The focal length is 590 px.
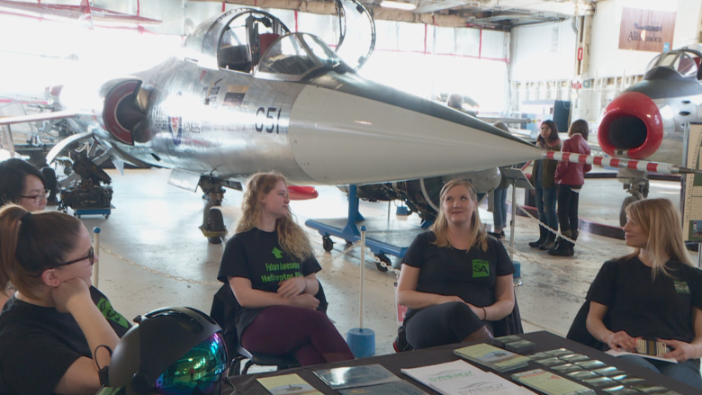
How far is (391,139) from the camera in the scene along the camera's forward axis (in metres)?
3.61

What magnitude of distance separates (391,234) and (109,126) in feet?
9.90

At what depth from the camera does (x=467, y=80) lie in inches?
953

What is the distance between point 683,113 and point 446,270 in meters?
4.23

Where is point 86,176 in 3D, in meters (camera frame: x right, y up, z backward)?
(-3.58, 0.28, -7.99)

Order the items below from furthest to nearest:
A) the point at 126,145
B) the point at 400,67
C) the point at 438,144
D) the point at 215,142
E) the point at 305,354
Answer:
the point at 400,67
the point at 126,145
the point at 215,142
the point at 438,144
the point at 305,354

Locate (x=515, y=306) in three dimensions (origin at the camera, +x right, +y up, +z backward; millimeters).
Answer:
(859, -570, -3082)

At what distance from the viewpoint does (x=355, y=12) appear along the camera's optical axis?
18.3 ft

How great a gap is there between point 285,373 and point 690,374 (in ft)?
5.75

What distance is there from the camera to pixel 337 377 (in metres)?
1.81

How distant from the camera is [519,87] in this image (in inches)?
973

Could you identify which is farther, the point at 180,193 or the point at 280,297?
the point at 180,193

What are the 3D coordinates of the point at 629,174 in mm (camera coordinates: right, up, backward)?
(2710, 228, -5730)

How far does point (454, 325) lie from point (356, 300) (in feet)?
7.62

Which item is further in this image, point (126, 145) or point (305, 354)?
point (126, 145)

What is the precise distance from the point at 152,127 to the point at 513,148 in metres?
3.50

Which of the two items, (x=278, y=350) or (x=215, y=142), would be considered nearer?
(x=278, y=350)

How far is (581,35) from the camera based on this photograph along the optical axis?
2150 centimetres

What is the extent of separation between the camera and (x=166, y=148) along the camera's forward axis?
546 centimetres

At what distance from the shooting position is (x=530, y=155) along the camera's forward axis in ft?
11.7

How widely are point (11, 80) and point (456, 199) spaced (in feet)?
49.3

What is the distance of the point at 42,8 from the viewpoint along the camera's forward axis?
959 centimetres

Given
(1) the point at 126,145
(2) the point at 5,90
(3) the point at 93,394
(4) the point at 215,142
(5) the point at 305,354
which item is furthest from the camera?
(2) the point at 5,90
